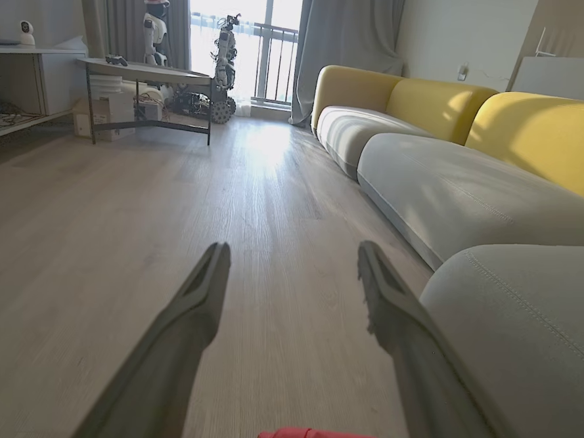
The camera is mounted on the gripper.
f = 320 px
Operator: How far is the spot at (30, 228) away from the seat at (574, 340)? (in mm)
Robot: about 1402 millimetres
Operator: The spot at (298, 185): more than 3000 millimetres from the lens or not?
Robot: no
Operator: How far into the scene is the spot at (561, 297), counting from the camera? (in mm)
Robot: about 452 millimetres
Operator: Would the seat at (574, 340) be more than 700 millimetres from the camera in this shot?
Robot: no
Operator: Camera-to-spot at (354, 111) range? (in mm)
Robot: about 2437 millimetres
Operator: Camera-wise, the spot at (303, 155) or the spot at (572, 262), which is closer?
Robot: the spot at (572, 262)
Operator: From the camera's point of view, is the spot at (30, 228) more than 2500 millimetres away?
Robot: no
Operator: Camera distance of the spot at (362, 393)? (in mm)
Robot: about 662 millimetres
